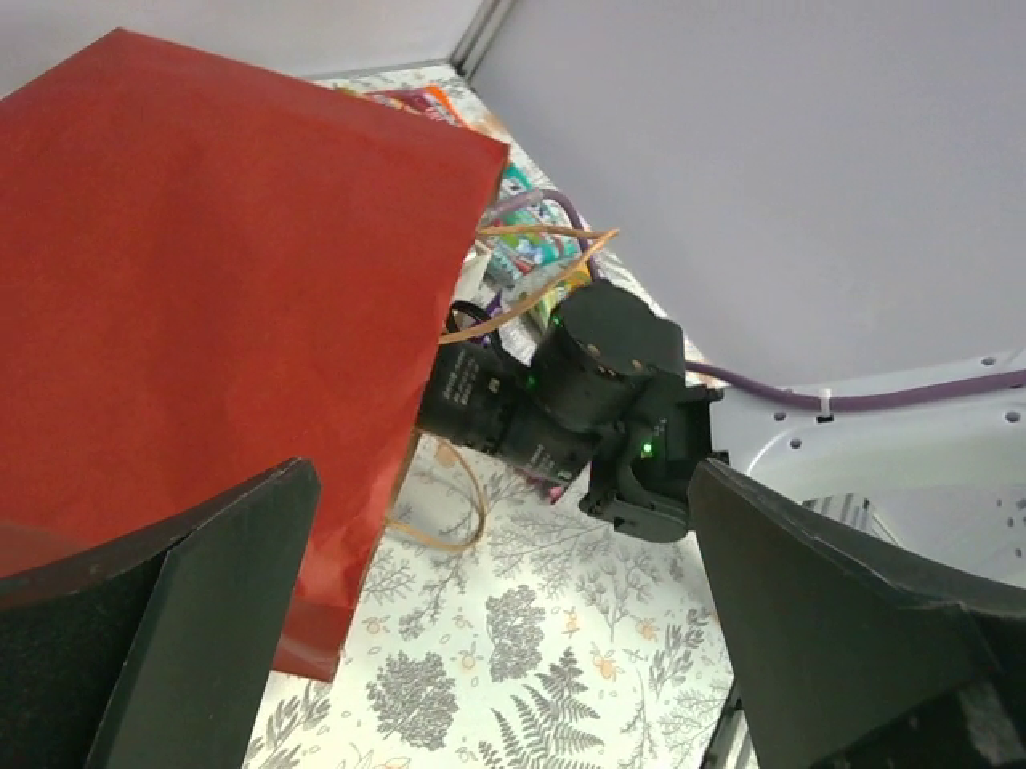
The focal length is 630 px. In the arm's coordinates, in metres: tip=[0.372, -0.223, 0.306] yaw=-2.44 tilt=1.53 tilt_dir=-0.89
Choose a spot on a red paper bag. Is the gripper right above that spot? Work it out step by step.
Red paper bag: at (236, 239)
Spot straight below the gripper: (333, 611)
Gap right in the picture ≈ -0.078 m
Gap up in the picture ≈ 0.165 m
Picture right, in the arm's axes = (cos(yaw), sin(yaw)) = (cos(-2.44), sin(-2.44)) = (-0.764, -0.645)
Picture up, in the arm's axes = (-sin(yaw), cos(yaw)) = (0.645, -0.764)
Move = gap right · picture right + gap up · picture up = -0.078 · (-0.764, -0.645) + 0.165 · (0.645, -0.764) = (0.166, -0.076) m
Goal = tip + move = (0.372, -0.223) + (0.166, -0.076) = (0.538, -0.299) m
Distance to move = √(0.166² + (-0.076)²) = 0.183 m
Lined up (within 0.02 m)? 0.183 ≥ 0.02, so no
